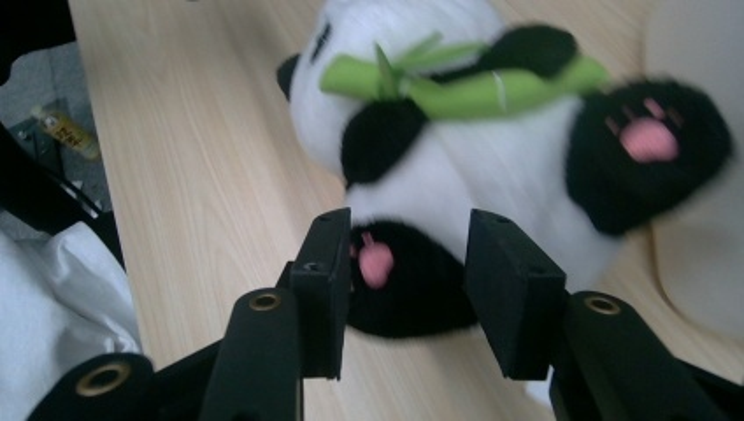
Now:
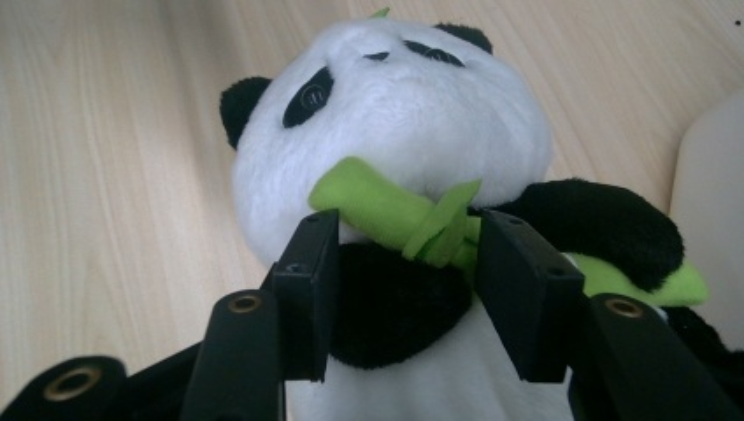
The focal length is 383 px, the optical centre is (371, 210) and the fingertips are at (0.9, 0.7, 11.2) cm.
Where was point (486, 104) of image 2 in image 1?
out of view
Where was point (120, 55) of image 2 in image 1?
[204, 68]
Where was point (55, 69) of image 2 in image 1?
[163, 86]
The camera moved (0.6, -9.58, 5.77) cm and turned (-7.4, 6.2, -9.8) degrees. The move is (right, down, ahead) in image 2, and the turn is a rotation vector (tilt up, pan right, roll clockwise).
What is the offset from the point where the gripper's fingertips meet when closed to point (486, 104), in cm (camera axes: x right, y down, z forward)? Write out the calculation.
Same point in image 1: out of view, so can't triangulate
Estimated depth ≈ 11.4 cm
Right of the camera = (x - centre x) × depth / focal length = (486 - 371) × 11.4 / 383 = 3.4 cm
Down from the camera = (y - centre y) × depth / focal length = (104 - 210) × 11.4 / 383 = -3.2 cm
From the fingertips = (right, down, depth) - fingertips = (3.4, -3.2, 11.4) - (0.9, 0.7, 11.2) = (2.5, -3.9, 0.2) cm
Would the fingertips close on that exact spot? no
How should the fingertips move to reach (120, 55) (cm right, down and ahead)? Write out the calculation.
Same point in image 1: (204, 68)
Lens distortion: small
With the camera's turn undone = (204, 68) rotated by (7.4, -6.2, 9.8) degrees = (174, -35)
Shift in y = -35 - 55 = -90 px
Pixels from centre = -35 - 210 = -245 px
Depth = (focal length × move down - pixels from centre × move ahead) / shift = (383 × (-9.58) - (-245) × 5.77) / (-90) = (-3669.14 - (-1413.65)) / (-90) = -2255.49 / (-90) = 25.1 cm
Right of the camera ≈ -16.7 cm
Down from the camera ≈ -10.3 cm
From the fingertips = (right, down, depth) - fingertips = (-16.7, -10.3, 25.1) - (0.9, 0.7, 11.2) = (-17.6, -11.0, 13.9) cm
Would the fingertips close on that exact spot? no
